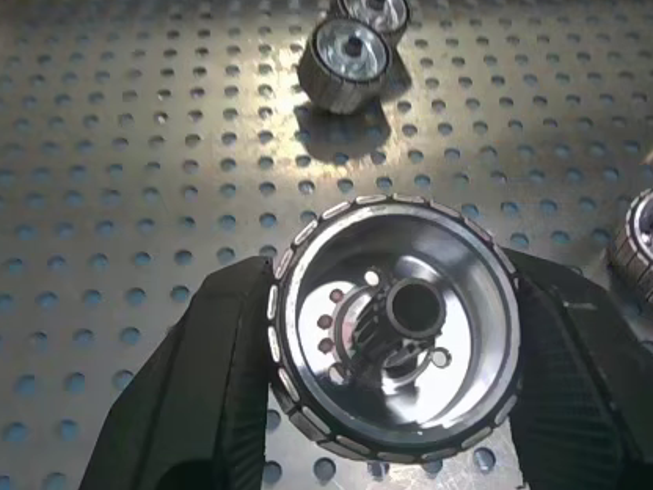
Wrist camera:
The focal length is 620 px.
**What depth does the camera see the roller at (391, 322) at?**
~3.3 in

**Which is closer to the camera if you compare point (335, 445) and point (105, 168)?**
point (335, 445)

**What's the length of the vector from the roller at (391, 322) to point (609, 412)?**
~1.1 in

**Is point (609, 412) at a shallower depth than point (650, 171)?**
yes

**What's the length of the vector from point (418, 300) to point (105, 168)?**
~6.9 in

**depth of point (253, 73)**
~10.3 in

